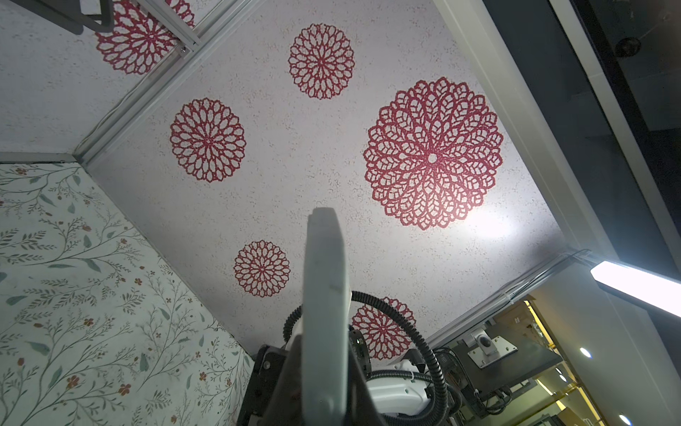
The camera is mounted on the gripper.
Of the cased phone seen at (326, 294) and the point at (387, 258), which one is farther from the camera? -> point at (387, 258)
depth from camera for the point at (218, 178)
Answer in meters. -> 0.681
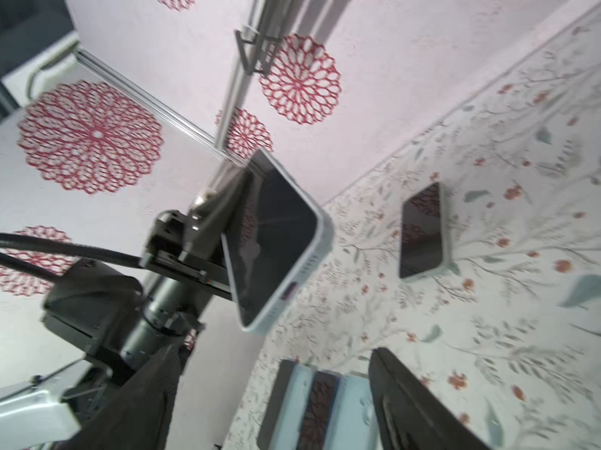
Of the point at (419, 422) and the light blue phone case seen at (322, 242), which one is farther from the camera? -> light blue phone case seen at (322, 242)
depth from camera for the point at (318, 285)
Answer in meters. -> 0.611
